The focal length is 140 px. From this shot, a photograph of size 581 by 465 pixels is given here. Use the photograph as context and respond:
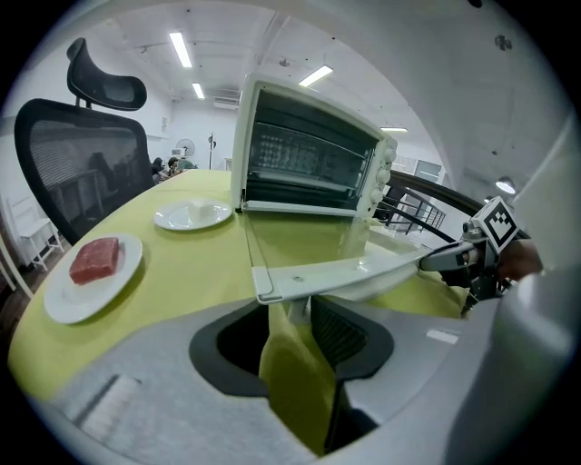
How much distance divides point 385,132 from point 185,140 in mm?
6083

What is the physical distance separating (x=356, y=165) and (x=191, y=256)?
432 mm

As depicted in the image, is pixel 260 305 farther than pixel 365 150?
No

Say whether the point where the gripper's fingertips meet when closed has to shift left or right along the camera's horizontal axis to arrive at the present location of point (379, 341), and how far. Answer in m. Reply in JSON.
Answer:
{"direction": "right", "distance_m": 0.031}

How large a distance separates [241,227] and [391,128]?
18.681ft

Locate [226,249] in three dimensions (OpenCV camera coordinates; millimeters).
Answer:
(-88, 28, 179)

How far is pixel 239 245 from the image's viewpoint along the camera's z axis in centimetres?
19.2

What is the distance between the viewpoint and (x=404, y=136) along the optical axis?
3435 mm

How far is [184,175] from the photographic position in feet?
1.865

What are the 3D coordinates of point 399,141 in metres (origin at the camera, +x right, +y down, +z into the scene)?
(3.978, -3.196, 3.620)

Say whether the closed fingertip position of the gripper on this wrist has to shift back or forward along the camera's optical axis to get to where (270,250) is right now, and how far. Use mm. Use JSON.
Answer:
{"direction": "forward", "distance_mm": 87}

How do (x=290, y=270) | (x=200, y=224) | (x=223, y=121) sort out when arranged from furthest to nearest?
(x=223, y=121) → (x=200, y=224) → (x=290, y=270)

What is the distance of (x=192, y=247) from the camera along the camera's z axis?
165mm

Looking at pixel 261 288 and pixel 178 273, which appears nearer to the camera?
pixel 261 288

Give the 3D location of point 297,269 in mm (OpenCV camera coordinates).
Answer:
(6, 33, 111)

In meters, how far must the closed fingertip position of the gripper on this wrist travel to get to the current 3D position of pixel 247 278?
0.065

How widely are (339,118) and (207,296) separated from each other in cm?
38.2

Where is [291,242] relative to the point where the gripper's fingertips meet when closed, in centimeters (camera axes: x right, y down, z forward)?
(-0.5, -3.1, 11.5)

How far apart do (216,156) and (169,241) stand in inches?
231.39

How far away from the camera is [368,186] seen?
348mm

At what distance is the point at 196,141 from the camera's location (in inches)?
156.14

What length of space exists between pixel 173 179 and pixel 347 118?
683mm

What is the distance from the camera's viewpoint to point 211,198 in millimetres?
338

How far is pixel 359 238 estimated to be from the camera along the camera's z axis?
0.287 meters

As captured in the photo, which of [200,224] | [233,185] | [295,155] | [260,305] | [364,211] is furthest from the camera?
[364,211]

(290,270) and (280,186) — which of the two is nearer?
(290,270)

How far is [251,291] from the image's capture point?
0.130 metres
